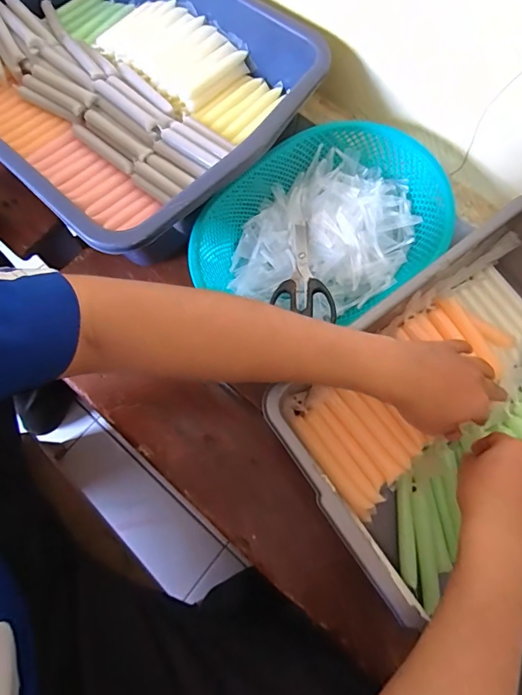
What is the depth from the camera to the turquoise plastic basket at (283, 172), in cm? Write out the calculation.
Edge pixels: (190, 233), (454, 231)
Real size parallel to the image plane ≈ 31.2 cm
Size in the image = √((454 - 190)² + (233 - 231)²) = 264 px
Focal length ≈ 440 px
Distance = focal length · real size / size in the image = 440 · 31.2 / 264 = 52.0 cm
